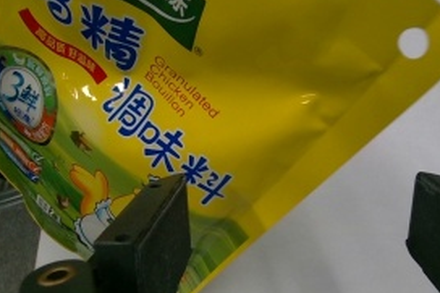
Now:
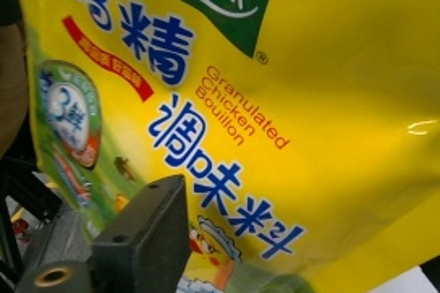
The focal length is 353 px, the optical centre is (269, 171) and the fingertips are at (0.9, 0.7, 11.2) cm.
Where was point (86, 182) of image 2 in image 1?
[38, 156]
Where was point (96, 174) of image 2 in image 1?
[50, 148]
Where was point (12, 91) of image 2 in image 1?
out of view
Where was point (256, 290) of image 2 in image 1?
[197, 236]
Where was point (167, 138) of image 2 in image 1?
[120, 113]
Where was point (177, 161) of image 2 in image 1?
[129, 131]
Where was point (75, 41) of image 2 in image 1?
[31, 30]
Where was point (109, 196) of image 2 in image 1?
[63, 167]
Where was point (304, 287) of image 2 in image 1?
[234, 226]
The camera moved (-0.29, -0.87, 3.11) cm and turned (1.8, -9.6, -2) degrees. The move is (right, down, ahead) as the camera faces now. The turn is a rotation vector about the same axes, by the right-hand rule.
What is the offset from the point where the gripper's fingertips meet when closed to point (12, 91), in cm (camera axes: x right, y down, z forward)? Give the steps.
In image 1: out of view, so can't triangulate
Depth by eye ≈ 24.8 cm
Right of the camera ≈ -18.3 cm
Down from the camera ≈ -5.7 cm
Offset = (right, down, depth) - fingertips = (-18.3, -5.7, 24.8) - (0.9, 0.7, 11.2) = (-19.2, -6.4, 13.6) cm
Between the fingers? no
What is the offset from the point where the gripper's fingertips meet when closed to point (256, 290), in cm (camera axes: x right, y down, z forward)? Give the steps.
In image 1: (197, 236)
Lens distortion: small
With the camera's turn undone = (197, 236) rotated by (-1.8, 9.6, 2) degrees = (254, 245)
Shift in y = 245 - 290 = -45 px
Pixels from centre = 245 - 171 = 74 px
Depth = (focal length × move down - pixels from centre × move ahead) / shift = (353 × (-0.87) - 74 × 3.11) / (-45) = (-307.11 - 230.14) / (-45) = -537.25 / (-45) = 11.9 cm
Right of the camera = (x - centre x) × depth / focal length = (256 - 269) × 11.9 / 353 = -0.4 cm
Down from the camera = (y - centre y) × depth / focal length = (290 - 171) × 11.9 / 353 = 4.0 cm
Offset = (right, down, depth) - fingertips = (-0.4, 4.0, 11.9) - (0.9, 0.7, 11.2) = (-1.3, 3.3, 0.7) cm
Between the fingers? no
